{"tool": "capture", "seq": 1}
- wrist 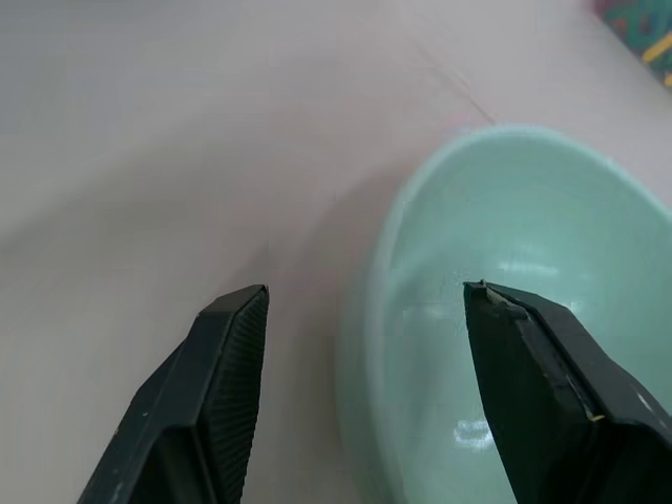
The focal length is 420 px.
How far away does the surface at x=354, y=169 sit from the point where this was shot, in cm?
16.4 centimetres
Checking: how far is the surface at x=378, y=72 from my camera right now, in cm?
19.8 centimetres
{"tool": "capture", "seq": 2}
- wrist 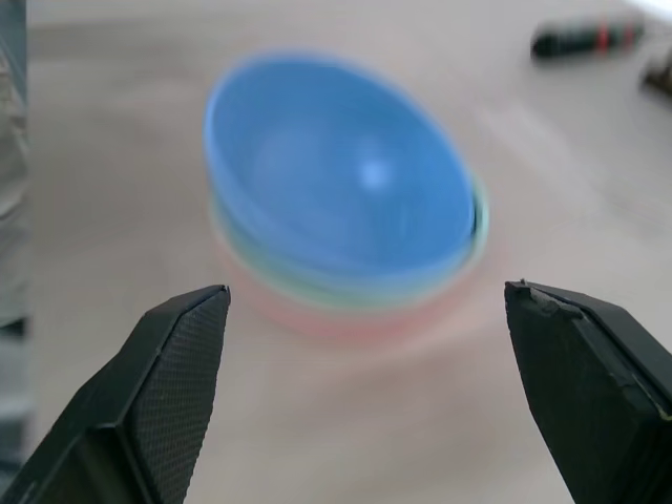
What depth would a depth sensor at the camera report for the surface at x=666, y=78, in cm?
45.5 centimetres
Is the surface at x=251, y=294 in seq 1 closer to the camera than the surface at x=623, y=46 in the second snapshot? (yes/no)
yes
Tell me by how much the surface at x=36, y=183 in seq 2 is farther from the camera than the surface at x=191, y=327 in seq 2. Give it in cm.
21.4 centimetres
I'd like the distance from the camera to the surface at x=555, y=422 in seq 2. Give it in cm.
7.7 centimetres
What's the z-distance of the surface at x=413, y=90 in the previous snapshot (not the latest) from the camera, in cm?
20.5 centimetres
